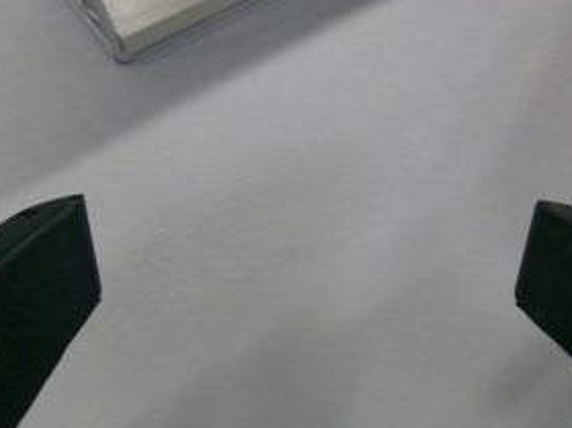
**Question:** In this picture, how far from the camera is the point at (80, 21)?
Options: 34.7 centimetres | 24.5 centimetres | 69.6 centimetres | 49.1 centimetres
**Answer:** 24.5 centimetres

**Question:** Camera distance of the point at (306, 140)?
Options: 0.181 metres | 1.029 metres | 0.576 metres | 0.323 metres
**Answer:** 0.181 metres

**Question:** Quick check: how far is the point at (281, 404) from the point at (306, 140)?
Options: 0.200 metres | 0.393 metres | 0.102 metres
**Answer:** 0.102 metres

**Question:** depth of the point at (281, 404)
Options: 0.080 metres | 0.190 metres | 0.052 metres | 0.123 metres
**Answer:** 0.123 metres

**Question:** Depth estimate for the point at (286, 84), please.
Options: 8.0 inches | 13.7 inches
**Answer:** 8.0 inches

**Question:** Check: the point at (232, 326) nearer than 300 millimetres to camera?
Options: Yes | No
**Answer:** Yes

